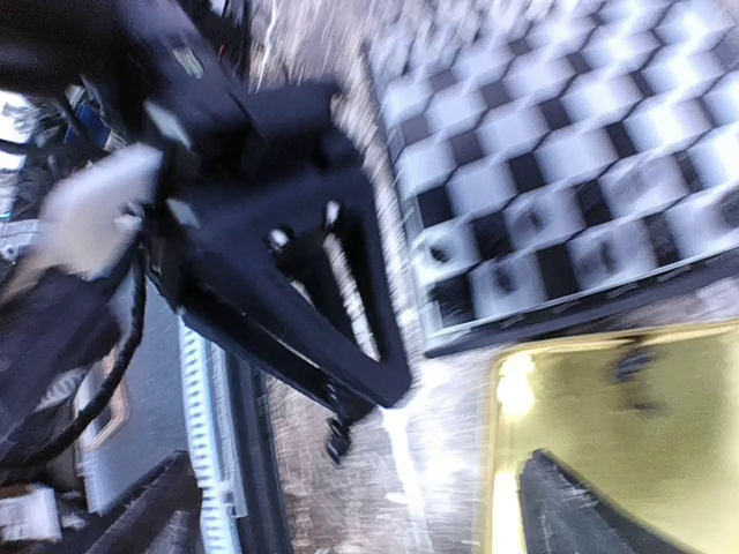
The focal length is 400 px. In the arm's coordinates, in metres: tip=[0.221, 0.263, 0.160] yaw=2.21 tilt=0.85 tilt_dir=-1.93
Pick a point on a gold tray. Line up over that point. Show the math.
Gold tray: pixel (648, 429)
Spot straight below the gripper: (491, 417)
Gap right in the picture ≈ 0.091 m
Gap up in the picture ≈ -0.013 m
Picture right, in the arm's axes = (cos(yaw), sin(yaw)) = (cos(2.21), sin(2.21)) = (-0.597, 0.803)
Picture up, in the arm's axes = (-sin(yaw), cos(yaw)) = (-0.803, -0.597)
Move = gap right · picture right + gap up · picture up = 0.091 · (-0.597, 0.803) + (-0.013) · (-0.803, -0.597) = (-0.044, 0.081) m
New position = tip + move = (0.221, 0.263) + (-0.044, 0.081) = (0.177, 0.344) m
Distance to move = √((-0.044)² + 0.081²) = 0.092 m
Lined up before the move (within 0.02 m)? 0.092 ≥ 0.02, so no
